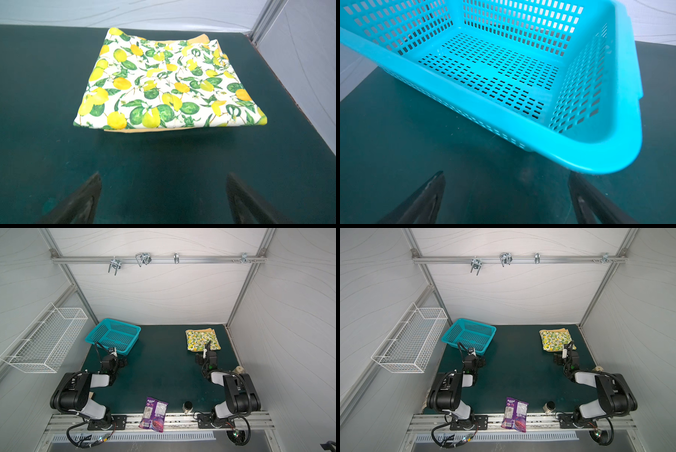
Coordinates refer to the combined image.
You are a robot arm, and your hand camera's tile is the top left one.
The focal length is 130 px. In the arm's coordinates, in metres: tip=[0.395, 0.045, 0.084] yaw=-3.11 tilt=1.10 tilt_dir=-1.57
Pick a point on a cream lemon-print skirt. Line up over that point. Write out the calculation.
Cream lemon-print skirt: at (168, 81)
Where the gripper would land: (156, 191)
Offset right in the picture: about 0.015 m
Offset up in the picture: about 0.133 m
Picture right, in the arm's axes = (cos(yaw), sin(yaw)) = (cos(-3.11), sin(-3.11)) = (-1.000, -0.032)
Picture up, in the arm's axes = (-sin(yaw), cos(yaw)) = (0.032, -1.000)
Move = offset right * picture right + offset up * picture up = 0.015 * (-1.000, -0.032) + 0.133 * (0.032, -1.000) = (-0.011, -0.133) m
New position = tip + move = (0.395, 0.045) + (-0.011, -0.133) = (0.384, -0.088) m
Distance to move = sqrt((-0.011)^2 + (-0.133)^2) = 0.133 m
Lined up already (within 0.02 m)? 0.133 >= 0.02, so no
